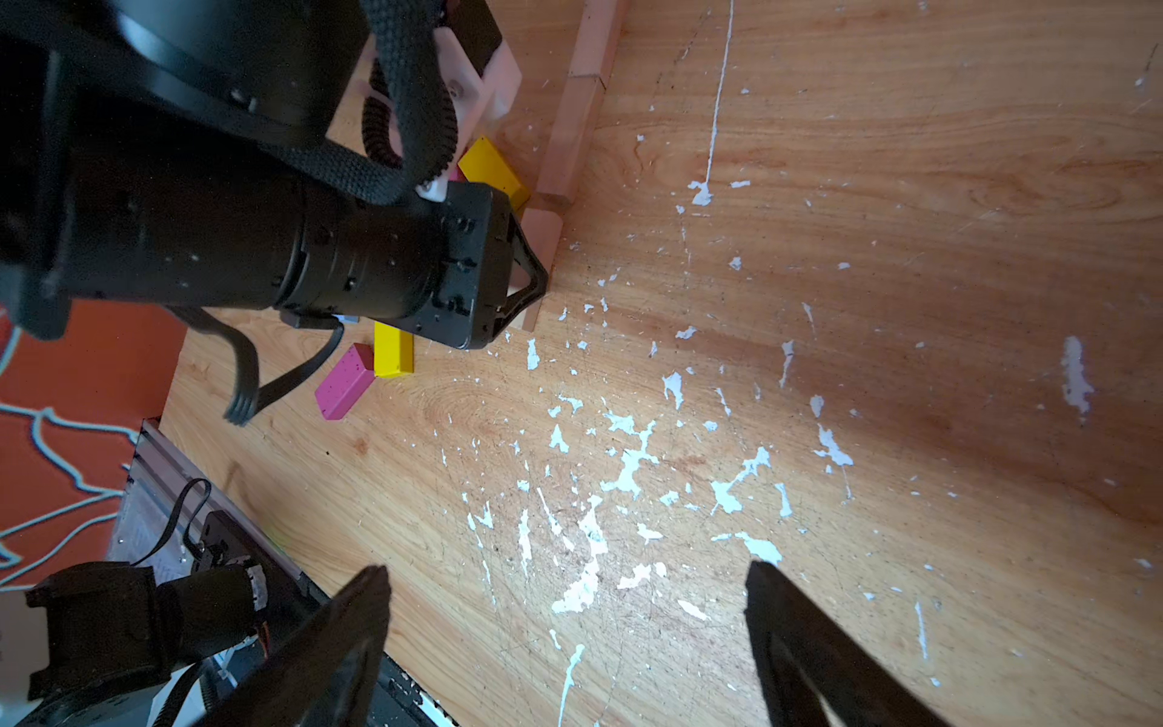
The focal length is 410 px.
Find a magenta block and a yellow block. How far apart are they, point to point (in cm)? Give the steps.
Magenta block: pixel (349, 380), depth ~ 33.5 cm
Yellow block: pixel (394, 341), depth ~ 31.9 cm
Offset across the image ~ 5.2 cm
Depth offset = 33.5 - 31.9 = 1.6 cm
Straight-line distance = sqrt(offset across the image**2 + depth offset**2) = sqrt(5.2**2 + 1.6**2) = 5.4 cm
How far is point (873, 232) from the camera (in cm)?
20.1
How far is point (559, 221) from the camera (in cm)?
27.9
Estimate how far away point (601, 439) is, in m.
0.250
